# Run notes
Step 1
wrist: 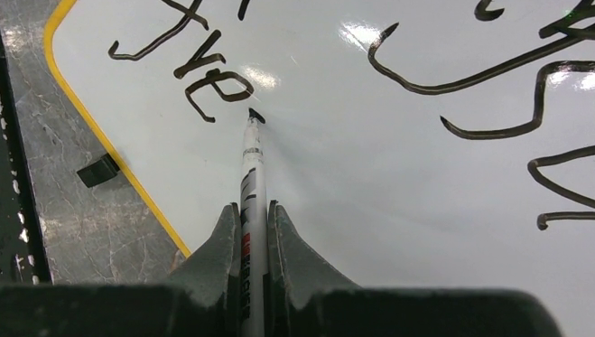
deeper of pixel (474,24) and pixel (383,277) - Pixel (383,277).
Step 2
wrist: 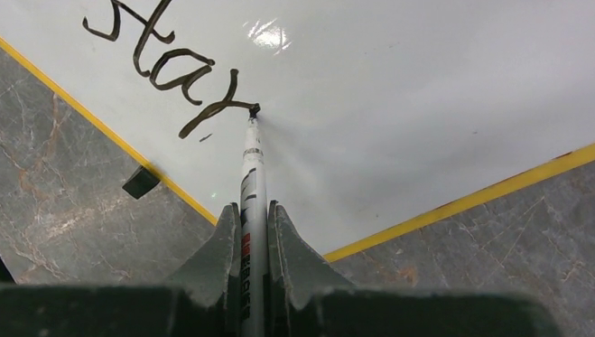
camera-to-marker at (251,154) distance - 0.157 m.
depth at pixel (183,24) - 0.163 m.
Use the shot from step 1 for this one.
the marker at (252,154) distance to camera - 0.157 m.
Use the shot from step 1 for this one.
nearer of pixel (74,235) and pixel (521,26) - Pixel (521,26).
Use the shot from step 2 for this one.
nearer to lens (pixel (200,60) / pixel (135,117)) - Pixel (200,60).
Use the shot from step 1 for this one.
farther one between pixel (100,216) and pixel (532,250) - Pixel (100,216).
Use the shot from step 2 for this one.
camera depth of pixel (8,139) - 0.237 m.
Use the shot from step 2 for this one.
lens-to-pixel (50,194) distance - 0.249 m.
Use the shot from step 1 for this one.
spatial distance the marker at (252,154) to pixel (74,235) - 0.170 m.
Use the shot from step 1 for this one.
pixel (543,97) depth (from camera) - 0.142 m.
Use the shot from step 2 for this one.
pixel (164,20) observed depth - 0.164 m.
